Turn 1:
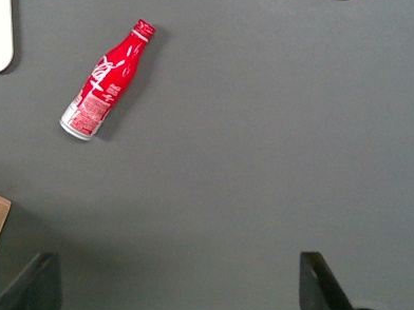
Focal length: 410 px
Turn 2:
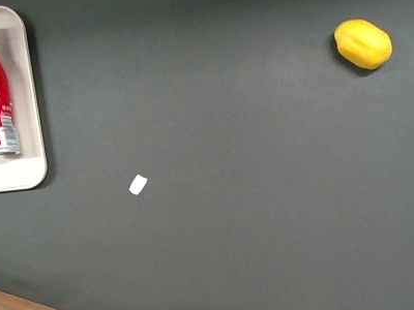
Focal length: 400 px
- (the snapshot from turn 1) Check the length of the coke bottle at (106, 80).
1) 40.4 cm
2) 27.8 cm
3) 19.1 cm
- 3
